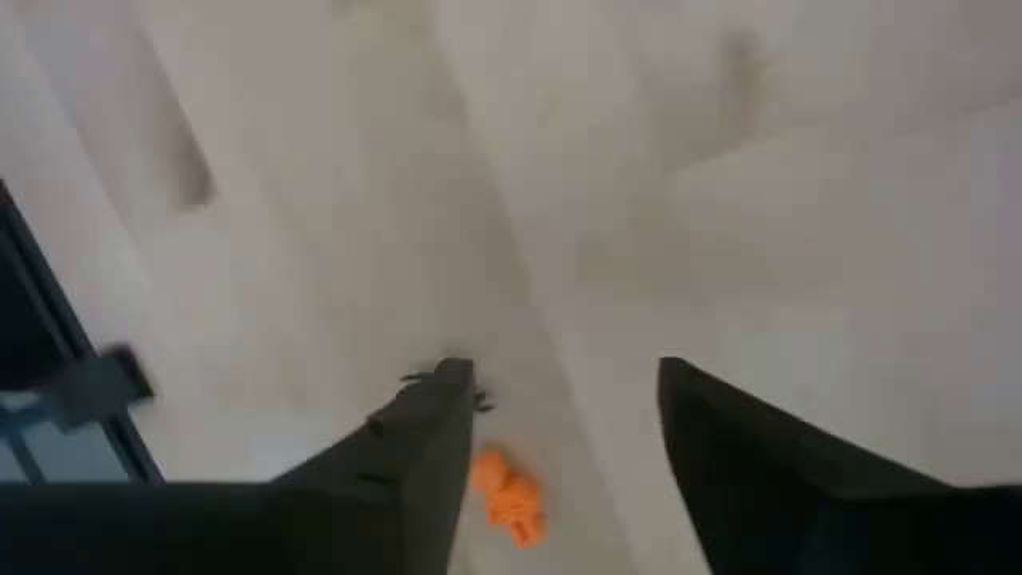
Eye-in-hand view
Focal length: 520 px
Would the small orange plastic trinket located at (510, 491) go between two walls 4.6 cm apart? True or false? True.
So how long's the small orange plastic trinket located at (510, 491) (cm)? 3.5
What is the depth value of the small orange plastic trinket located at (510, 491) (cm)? 16.7
